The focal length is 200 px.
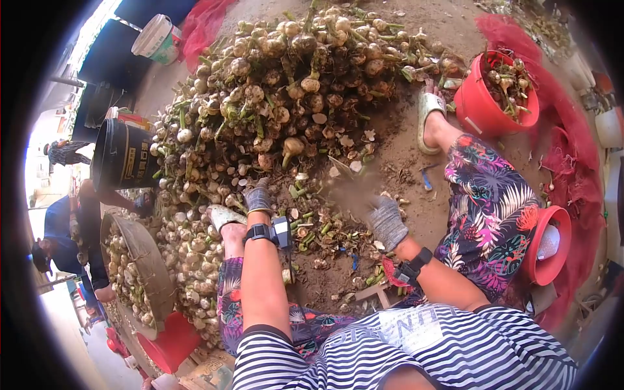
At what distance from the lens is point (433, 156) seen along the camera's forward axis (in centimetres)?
59.5

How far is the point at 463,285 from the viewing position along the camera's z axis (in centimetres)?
26.4

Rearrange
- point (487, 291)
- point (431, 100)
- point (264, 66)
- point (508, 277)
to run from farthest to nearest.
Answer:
point (431, 100) > point (264, 66) > point (487, 291) > point (508, 277)

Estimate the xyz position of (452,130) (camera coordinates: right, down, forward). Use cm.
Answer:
(32.4, -18.7, 43.9)

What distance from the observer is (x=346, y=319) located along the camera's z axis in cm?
47.0

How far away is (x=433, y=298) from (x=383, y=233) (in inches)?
6.10

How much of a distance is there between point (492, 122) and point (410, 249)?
0.474m

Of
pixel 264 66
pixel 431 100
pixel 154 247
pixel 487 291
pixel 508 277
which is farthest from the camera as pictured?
pixel 154 247

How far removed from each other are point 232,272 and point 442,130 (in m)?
0.719

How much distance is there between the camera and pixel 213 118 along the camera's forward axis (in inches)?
22.26

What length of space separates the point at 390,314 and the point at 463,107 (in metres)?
0.612

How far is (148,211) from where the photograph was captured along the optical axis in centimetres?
81.2

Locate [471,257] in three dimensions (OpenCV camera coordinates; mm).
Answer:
(248, 100, 279)

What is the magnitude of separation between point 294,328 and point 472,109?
798mm

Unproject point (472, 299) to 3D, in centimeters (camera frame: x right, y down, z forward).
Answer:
(24.3, 16.8, 24.7)

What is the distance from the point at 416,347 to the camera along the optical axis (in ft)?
0.612

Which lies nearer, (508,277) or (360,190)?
(508,277)

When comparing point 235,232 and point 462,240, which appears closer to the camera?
point 462,240

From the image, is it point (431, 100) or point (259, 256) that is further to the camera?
point (431, 100)

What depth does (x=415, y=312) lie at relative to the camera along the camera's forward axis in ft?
0.848

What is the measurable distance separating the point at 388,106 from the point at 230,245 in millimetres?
702

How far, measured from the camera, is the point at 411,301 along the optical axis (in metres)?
0.386

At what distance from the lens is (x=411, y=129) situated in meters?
0.599
